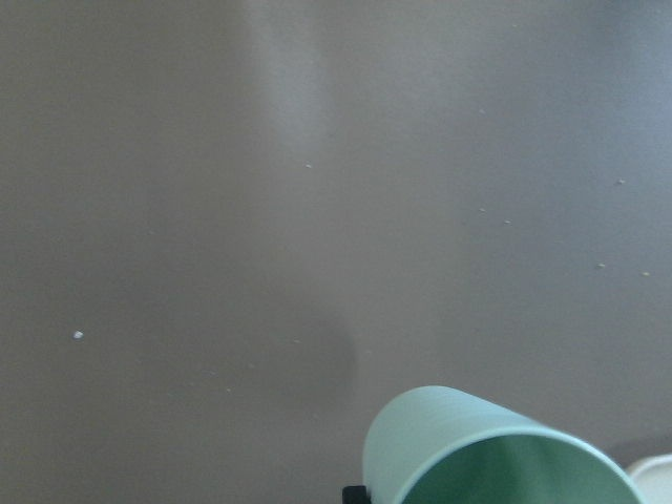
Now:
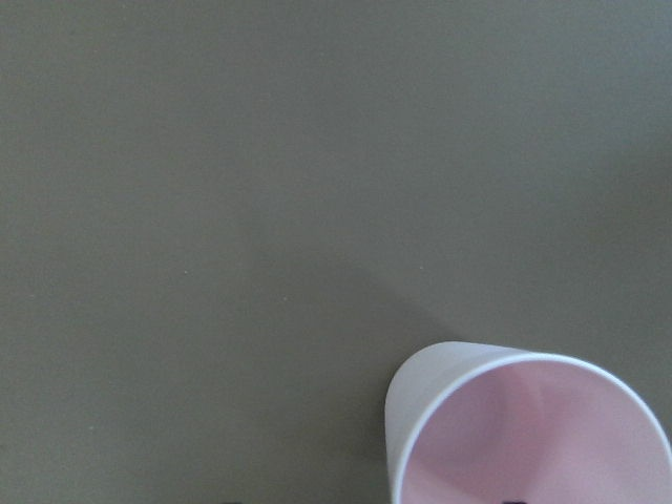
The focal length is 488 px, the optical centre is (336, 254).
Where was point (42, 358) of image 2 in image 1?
out of view
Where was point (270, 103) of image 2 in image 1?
out of view
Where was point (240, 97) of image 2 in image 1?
out of view
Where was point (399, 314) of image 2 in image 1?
out of view
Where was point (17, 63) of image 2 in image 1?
out of view
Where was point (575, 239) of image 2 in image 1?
out of view
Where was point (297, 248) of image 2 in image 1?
out of view
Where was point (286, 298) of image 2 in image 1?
out of view
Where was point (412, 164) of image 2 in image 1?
out of view
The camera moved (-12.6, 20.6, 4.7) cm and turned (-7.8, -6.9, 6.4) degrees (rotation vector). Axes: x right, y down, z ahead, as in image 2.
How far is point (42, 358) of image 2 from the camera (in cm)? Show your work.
In image 1: out of view, so can't triangulate
Estimated depth ≈ 20.5 cm
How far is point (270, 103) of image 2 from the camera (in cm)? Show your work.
In image 1: out of view, so can't triangulate
Estimated depth ≈ 21.2 cm
